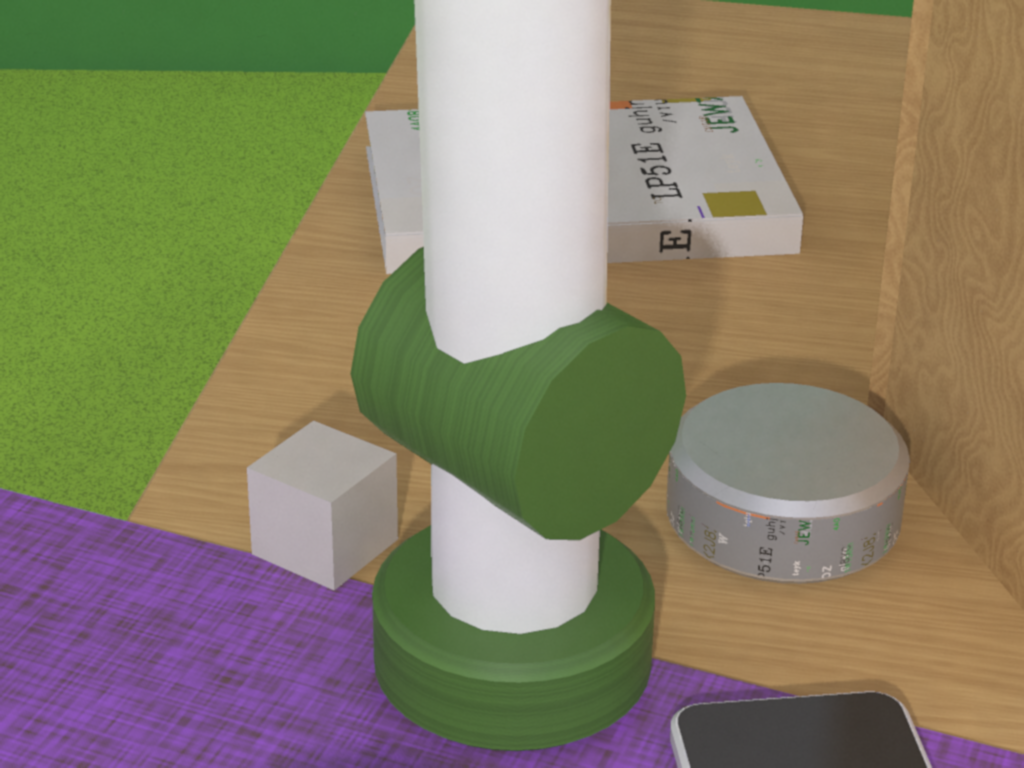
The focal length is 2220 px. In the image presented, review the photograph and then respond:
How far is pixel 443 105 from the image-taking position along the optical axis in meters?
0.60

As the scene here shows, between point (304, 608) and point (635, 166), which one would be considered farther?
point (635, 166)

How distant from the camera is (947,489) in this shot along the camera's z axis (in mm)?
806

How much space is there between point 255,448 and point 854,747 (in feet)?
0.89

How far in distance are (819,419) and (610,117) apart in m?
0.30

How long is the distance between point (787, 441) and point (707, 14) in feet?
1.59

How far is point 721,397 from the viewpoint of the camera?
0.81 meters

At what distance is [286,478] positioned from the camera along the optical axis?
2.486ft

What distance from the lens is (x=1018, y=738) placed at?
70.7 cm

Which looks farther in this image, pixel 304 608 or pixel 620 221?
pixel 620 221

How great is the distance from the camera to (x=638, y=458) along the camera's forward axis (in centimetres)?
66.6

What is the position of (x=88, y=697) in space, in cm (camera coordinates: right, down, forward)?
(-13.7, 10.1, 71.5)

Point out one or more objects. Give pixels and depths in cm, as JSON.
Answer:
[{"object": "can", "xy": [787, 483], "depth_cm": 76.6}]

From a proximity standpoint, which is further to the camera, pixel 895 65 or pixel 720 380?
pixel 895 65

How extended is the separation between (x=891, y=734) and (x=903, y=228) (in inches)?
8.22

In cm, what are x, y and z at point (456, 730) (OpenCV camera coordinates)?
(-1.7, 10.8, 69.1)

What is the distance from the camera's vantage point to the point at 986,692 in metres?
0.73

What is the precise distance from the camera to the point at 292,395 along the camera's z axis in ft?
2.87
